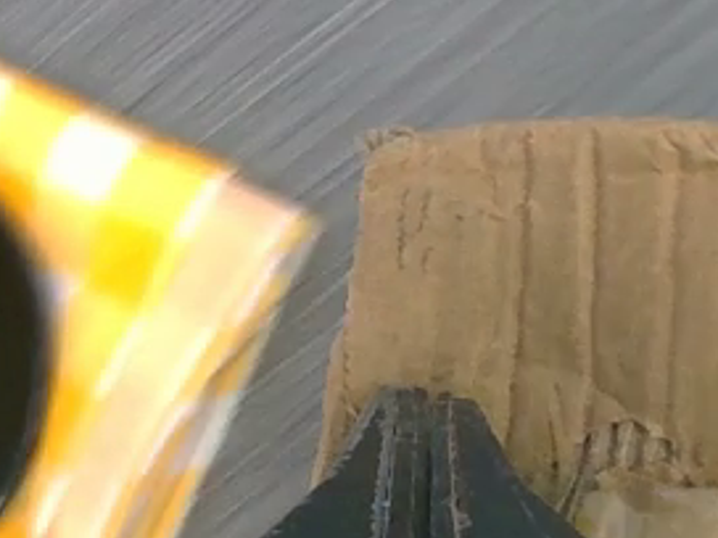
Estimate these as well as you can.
pixel (421, 470) depth: 111 millimetres.
farther from lens, pixel (500, 523) or pixel (64, 98): Pixel (64, 98).
farther of pixel (75, 375) and pixel (479, 518): Pixel (75, 375).
depth to pixel (125, 209): 330 millimetres.
distance camera to pixel (320, 304): 328 millimetres.
true distance pixel (320, 304) to pixel (75, 375): 78 millimetres.
